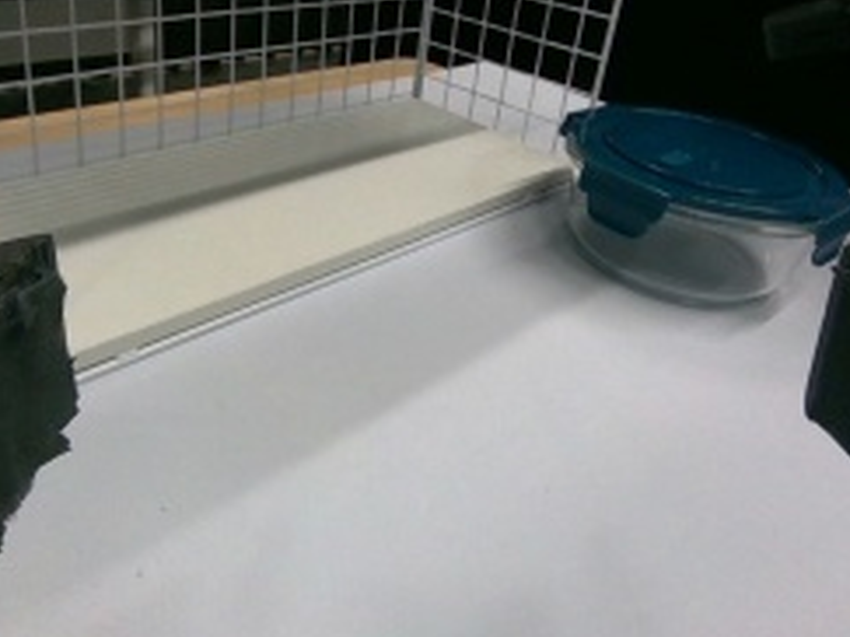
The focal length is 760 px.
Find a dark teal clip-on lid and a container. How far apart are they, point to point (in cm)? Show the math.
Dark teal clip-on lid: at (669, 159), depth ≈ 39.5 cm
Container: at (708, 204), depth ≈ 35.8 cm
Offset in the image plane ≈ 2.6 cm
Depth offset = 39.5 - 35.8 = 3.7 cm
Straight-line distance = √(offset in the image plane² + depth offset²) = √(2.6² + 3.7²) = 4.5 cm
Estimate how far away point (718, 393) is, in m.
0.336
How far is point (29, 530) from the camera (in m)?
0.233
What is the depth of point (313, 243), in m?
0.384
